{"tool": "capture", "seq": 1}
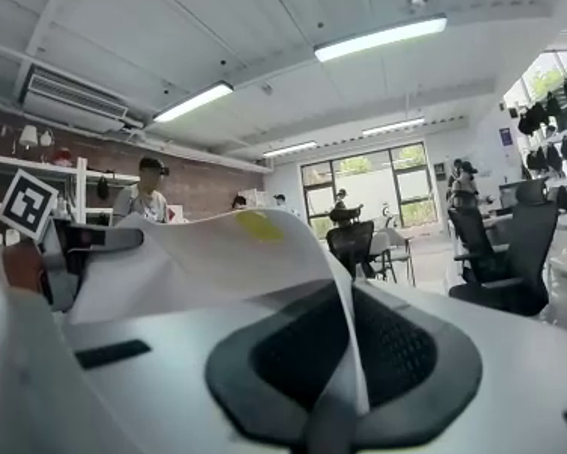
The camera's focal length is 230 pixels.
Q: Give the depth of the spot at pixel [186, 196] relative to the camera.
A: Around 4.48m
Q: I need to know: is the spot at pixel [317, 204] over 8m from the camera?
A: No
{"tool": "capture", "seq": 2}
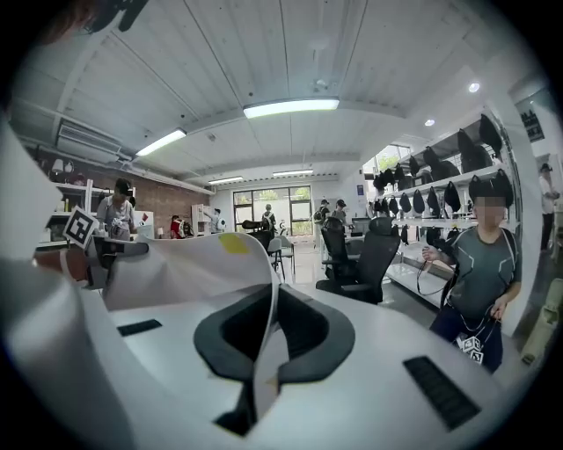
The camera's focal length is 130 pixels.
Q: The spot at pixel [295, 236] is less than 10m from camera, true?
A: Yes
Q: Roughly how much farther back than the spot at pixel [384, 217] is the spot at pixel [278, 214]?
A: Around 3.63m
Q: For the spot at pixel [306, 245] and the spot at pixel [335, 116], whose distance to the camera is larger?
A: The spot at pixel [306, 245]
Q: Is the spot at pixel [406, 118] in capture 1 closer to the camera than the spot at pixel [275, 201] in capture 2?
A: Yes
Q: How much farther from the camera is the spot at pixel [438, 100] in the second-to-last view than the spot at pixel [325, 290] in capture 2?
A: 1.52m
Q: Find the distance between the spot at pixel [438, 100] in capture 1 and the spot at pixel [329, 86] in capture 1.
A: Around 1.85m
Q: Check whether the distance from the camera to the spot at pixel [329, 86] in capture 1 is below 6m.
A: Yes
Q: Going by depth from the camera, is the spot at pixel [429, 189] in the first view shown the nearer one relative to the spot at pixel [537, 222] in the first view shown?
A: No
